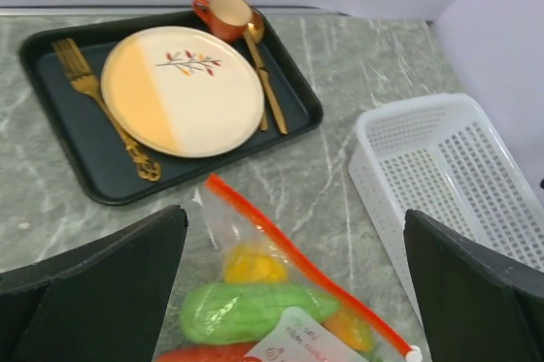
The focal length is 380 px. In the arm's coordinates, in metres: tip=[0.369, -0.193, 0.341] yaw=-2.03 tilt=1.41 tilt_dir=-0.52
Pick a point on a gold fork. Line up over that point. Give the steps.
Gold fork: at (79, 72)
Where the gripper would land: (208, 298)
Offset right in the picture: about -0.177 m
Offset up in the picture: about 0.274 m
Picture right, in the arm's axes = (cos(yaw), sin(yaw)) = (cos(-2.03), sin(-2.03)) = (-0.443, -0.896)
Picture up, in the arm's axes = (-sin(yaw), cos(yaw)) = (0.896, -0.443)
Move = offset right * picture right + offset up * picture up = -0.177 * (-0.443, -0.896) + 0.274 * (0.896, -0.443) = (0.324, 0.037) m
Goal = tip + move = (0.369, -0.193) + (0.324, 0.037) = (0.693, -0.156) m
Distance to move = sqrt(0.324^2 + 0.037^2) = 0.326 m
Lined up before moving (within 0.02 m)? 0.326 >= 0.02, so no
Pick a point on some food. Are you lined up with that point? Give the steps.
Food: at (221, 313)
Where the gripper would land: (208, 298)
Offset right in the picture: about 0.010 m
Offset up in the picture: about -0.012 m
Picture right, in the arm's axes = (cos(yaw), sin(yaw)) = (cos(-2.03), sin(-2.03)) = (-0.443, -0.896)
Picture up, in the arm's axes = (-sin(yaw), cos(yaw)) = (0.896, -0.443)
Move = offset right * picture right + offset up * picture up = 0.010 * (-0.443, -0.896) + (-0.012) * (0.896, -0.443) = (-0.015, -0.004) m
Goal = tip + move = (0.369, -0.193) + (-0.015, -0.004) = (0.354, -0.197) m
Distance to move = sqrt((-0.015)^2 + (-0.004)^2) = 0.016 m
Lined up (within 0.02 m)? 0.016 < 0.02, so yes
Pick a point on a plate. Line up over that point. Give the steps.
Plate: at (185, 93)
Where the gripper would land: (208, 298)
Offset right in the picture: about -0.050 m
Offset up in the picture: about 0.286 m
Picture right, in the arm's axes = (cos(yaw), sin(yaw)) = (cos(-2.03), sin(-2.03)) = (-0.443, -0.896)
Picture up, in the arm's axes = (-sin(yaw), cos(yaw)) = (0.896, -0.443)
Move = offset right * picture right + offset up * picture up = -0.050 * (-0.443, -0.896) + 0.286 * (0.896, -0.443) = (0.278, -0.082) m
Goal = tip + move = (0.369, -0.193) + (0.278, -0.082) = (0.647, -0.275) m
Distance to move = sqrt(0.278^2 + (-0.082)^2) = 0.290 m
Lined up before moving (within 0.02 m)? 0.290 >= 0.02, so no
